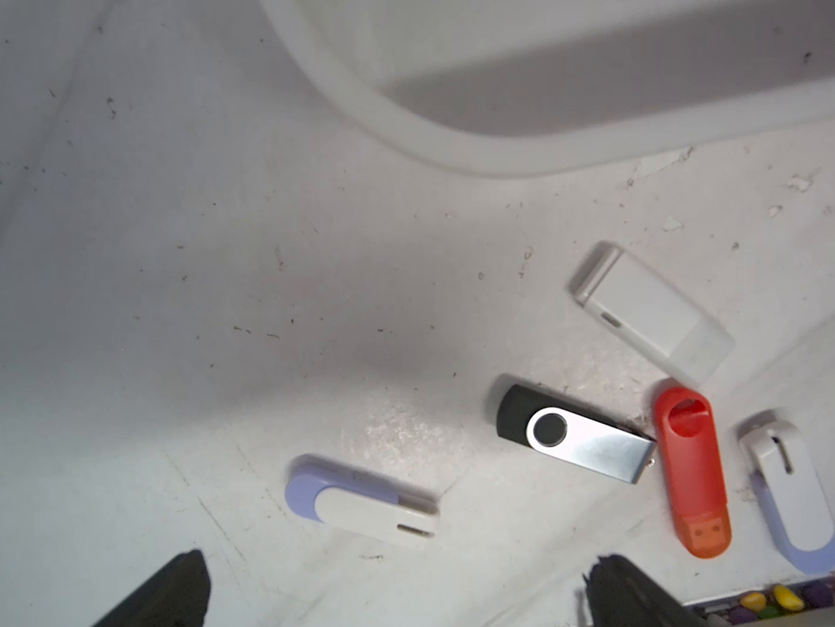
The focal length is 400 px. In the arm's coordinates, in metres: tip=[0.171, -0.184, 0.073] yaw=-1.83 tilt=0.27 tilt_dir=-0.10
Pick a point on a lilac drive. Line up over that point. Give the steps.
Lilac drive: pixel (362, 509)
Going straight down, the gripper lands at: (413, 457)
Error right in the image ≈ -0.020 m
Error up in the image ≈ -0.019 m
Image right, in the arm's axes = (cos(yaw), sin(yaw)) = (cos(-1.83), sin(-1.83)) = (-0.256, -0.967)
Image up, in the arm's axes = (-sin(yaw), cos(yaw)) = (0.967, -0.256)
Move = error right × image right + error up × image up = -0.020 × (-0.256, -0.967) + (-0.019) × (0.967, -0.256) = (-0.013, 0.024) m
Target = tip + move = (0.171, -0.184) + (-0.013, 0.024) = (0.158, -0.160) m
Distance to move = √((-0.013)² + 0.024²) = 0.027 m
Lined up before the move (within 0.02 m)? 0.027 ≥ 0.02, so no
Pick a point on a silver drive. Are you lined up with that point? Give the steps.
Silver drive: pixel (573, 441)
Going straight down, the gripper lands at: (413, 457)
Error right in the image ≈ 0.056 m
Error up in the image ≈ 0.011 m
Image right, in the arm's axes = (cos(yaw), sin(yaw)) = (cos(-1.83), sin(-1.83)) = (-0.256, -0.967)
Image up, in the arm's axes = (-sin(yaw), cos(yaw)) = (0.967, -0.256)
Move = error right × image right + error up × image up = 0.056 × (-0.256, -0.967) + 0.011 × (0.967, -0.256) = (-0.004, -0.057) m
Target = tip + move = (0.171, -0.184) + (-0.004, -0.057) = (0.167, -0.241) m
Distance to move = √((-0.004)² + (-0.057)²) = 0.057 m
Lined up (within 0.02 m)? 0.057 ≥ 0.02, so no
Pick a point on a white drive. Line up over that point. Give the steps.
White drive: pixel (650, 315)
Going straight down, the gripper lands at: (413, 457)
Error right in the image ≈ 0.078 m
Error up in the image ≈ 0.052 m
Image right, in the arm's axes = (cos(yaw), sin(yaw)) = (cos(-1.83), sin(-1.83)) = (-0.256, -0.967)
Image up, in the arm's axes = (-sin(yaw), cos(yaw)) = (0.967, -0.256)
Move = error right × image right + error up × image up = 0.078 × (-0.256, -0.967) + 0.052 × (0.967, -0.256) = (0.030, -0.089) m
Target = tip + move = (0.171, -0.184) + (0.030, -0.089) = (0.201, -0.273) m
Distance to move = √(0.030² + (-0.089)²) = 0.094 m
Lined up before the move (within 0.02 m)? 0.094 ≥ 0.02, so no
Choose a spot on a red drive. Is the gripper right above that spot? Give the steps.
Red drive: pixel (691, 471)
Going straight down, the gripper lands at: (413, 457)
Error right in the image ≈ 0.099 m
Error up in the image ≈ -0.001 m
Image right, in the arm's axes = (cos(yaw), sin(yaw)) = (cos(-1.83), sin(-1.83)) = (-0.256, -0.967)
Image up, in the arm's axes = (-sin(yaw), cos(yaw)) = (0.967, -0.256)
Move = error right × image right + error up × image up = 0.099 × (-0.256, -0.967) + (-0.001) × (0.967, -0.256) = (-0.026, -0.095) m
Target = tip + move = (0.171, -0.184) + (-0.026, -0.095) = (0.145, -0.279) m
Distance to move = √((-0.026)² + (-0.095)²) = 0.098 m
Lined up (within 0.02 m)? 0.098 ≥ 0.02, so no
